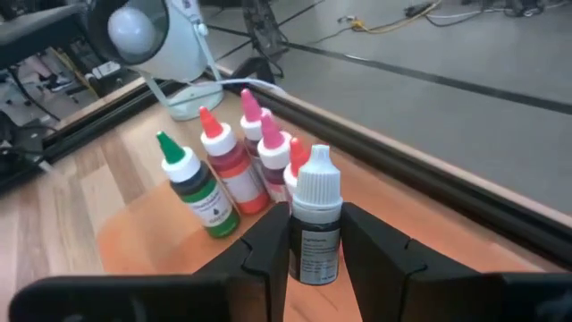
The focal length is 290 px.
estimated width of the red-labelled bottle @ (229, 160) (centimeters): 3.1
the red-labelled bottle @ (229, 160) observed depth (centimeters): 24.4
